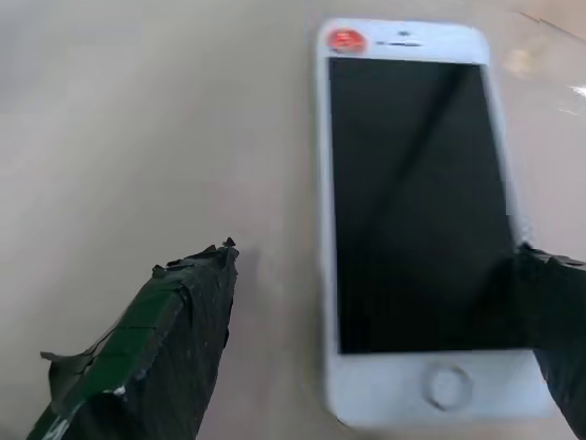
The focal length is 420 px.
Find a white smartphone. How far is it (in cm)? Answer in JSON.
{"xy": [450, 347], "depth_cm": 9.4}
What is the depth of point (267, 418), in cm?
9.2
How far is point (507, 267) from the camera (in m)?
0.103
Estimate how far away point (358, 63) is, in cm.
13.1
